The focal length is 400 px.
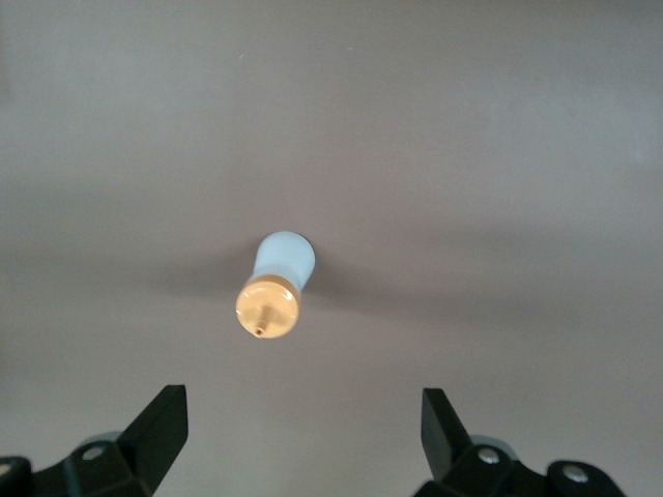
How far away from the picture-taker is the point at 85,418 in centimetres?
55.5

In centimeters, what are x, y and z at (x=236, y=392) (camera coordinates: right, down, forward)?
(-13.3, 19.5, 54.6)

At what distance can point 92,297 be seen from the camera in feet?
1.666

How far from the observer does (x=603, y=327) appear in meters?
0.524

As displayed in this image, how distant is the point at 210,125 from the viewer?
0.454 meters

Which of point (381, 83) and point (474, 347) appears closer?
point (381, 83)

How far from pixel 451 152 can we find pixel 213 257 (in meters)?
0.310

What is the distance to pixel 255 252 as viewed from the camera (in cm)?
49.3

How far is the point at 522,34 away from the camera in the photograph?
0.430 m

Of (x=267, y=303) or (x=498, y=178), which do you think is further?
(x=498, y=178)

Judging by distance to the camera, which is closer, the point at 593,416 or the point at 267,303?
the point at 267,303

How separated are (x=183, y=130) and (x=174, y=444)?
395 millimetres

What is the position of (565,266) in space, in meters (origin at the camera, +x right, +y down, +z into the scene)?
(0.291, 0.021, 0.501)

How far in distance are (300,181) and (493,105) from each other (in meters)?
0.235

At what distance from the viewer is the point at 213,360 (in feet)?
1.748

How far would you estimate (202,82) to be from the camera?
1.447ft

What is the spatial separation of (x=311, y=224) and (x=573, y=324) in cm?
36.7

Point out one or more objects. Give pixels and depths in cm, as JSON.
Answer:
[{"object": "sauce", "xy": [277, 280], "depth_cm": 34.9}]
